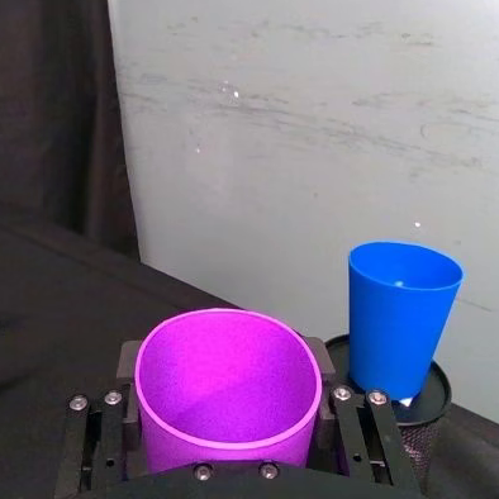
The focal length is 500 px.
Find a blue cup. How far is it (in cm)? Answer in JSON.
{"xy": [394, 309], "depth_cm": 27.3}
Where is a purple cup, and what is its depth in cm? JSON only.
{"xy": [228, 379], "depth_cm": 16.8}
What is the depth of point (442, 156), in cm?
63.4
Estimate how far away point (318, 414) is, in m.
0.14
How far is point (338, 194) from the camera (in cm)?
75.3
